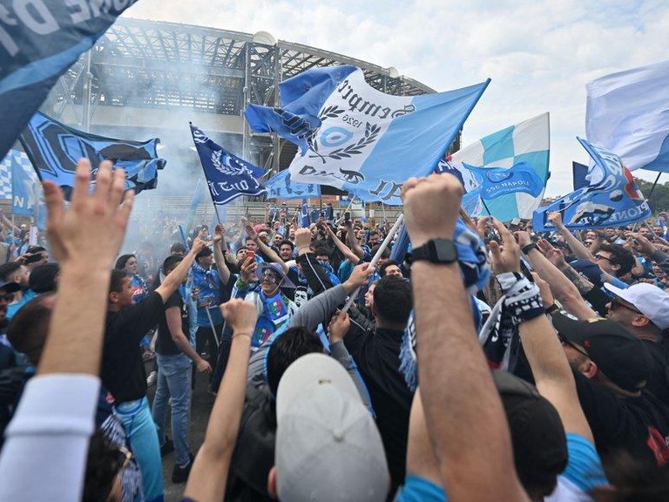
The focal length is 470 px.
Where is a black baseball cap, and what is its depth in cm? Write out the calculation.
Position in the image: (532, 431)
Edges: (505, 371), (550, 491)
Apparent size = √((550 − 505)² + (491 − 371)²) = 128 px
Real size ≈ 21.5 cm
Distance from the camera = focal length × real size ÷ apparent size = 470 × 21.5 ÷ 128 = 78.9 cm
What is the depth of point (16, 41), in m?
0.958
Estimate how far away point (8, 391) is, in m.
1.086
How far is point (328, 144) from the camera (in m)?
2.237
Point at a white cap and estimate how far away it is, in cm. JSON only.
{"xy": [650, 302], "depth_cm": 155.1}
